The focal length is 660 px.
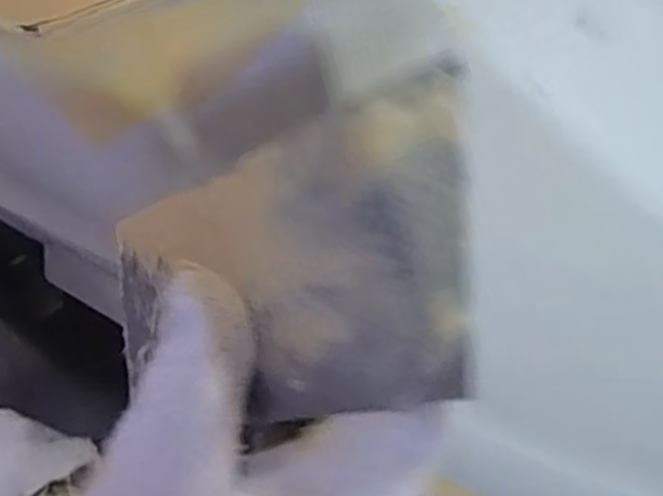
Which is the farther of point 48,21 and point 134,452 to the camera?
point 48,21

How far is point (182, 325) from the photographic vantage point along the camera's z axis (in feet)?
0.576

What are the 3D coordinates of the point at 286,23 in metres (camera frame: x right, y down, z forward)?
(-0.013, -0.064, 0.187)

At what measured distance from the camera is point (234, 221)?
7.57 inches

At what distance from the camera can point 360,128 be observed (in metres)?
0.165

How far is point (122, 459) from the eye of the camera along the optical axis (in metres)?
0.158

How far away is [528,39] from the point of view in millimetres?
169

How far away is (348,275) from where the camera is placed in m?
0.164

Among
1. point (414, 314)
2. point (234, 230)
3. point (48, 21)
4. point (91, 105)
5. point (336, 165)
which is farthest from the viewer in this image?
point (91, 105)

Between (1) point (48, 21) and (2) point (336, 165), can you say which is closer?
(2) point (336, 165)

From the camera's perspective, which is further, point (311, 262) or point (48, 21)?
point (48, 21)

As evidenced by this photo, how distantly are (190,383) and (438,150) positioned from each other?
0.085 metres

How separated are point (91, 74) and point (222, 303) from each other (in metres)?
0.129

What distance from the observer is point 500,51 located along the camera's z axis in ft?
0.563

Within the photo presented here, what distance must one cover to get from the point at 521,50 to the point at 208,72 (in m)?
0.101

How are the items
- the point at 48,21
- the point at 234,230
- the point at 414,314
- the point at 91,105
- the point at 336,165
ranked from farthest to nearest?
the point at 91,105 → the point at 48,21 → the point at 234,230 → the point at 336,165 → the point at 414,314

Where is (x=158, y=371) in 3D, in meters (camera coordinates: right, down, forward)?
(-0.045, 0.032, 0.171)

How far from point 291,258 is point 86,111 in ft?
0.498

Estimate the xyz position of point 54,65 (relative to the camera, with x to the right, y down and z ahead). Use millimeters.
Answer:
(-111, -74, 264)

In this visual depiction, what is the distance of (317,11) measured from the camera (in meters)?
0.181

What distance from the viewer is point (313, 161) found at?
6.89 inches

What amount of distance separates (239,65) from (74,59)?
0.277 ft

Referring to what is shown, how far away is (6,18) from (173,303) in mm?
152
